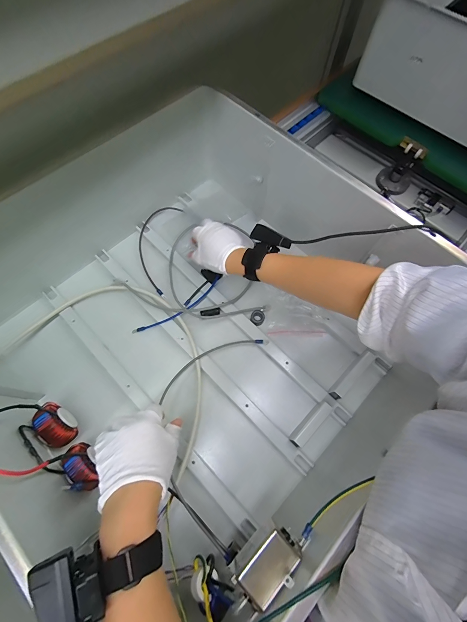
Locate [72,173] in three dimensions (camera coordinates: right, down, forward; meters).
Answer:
(-0.325, -0.277, 0.584)

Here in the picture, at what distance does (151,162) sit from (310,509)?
0.749 metres

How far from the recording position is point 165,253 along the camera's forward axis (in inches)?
25.64

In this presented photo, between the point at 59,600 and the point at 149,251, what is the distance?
56.3 cm

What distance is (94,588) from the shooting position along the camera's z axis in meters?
0.220

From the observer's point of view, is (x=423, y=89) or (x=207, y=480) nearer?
(x=207, y=480)

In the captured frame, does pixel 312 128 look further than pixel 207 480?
Yes

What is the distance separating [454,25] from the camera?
731 mm

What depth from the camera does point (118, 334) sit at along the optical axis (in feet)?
1.902

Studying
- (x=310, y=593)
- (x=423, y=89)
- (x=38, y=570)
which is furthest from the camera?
(x=423, y=89)

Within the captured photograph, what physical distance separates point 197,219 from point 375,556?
0.640 m

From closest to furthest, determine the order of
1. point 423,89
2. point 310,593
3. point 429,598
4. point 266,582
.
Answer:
point 429,598, point 310,593, point 266,582, point 423,89

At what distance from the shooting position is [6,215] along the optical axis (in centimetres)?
51.4

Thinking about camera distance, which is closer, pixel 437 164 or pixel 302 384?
pixel 302 384

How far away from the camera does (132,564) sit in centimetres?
24.2

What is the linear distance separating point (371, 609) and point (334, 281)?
332 millimetres

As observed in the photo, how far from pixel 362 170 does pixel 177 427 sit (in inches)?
43.74

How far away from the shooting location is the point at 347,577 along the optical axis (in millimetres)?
244

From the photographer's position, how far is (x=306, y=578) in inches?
11.85

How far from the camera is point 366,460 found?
1.617ft

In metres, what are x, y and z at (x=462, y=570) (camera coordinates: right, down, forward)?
(0.138, 0.157, 0.175)

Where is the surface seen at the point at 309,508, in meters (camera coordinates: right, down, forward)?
(0.123, 0.318, 0.466)

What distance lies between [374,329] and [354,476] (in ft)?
0.965
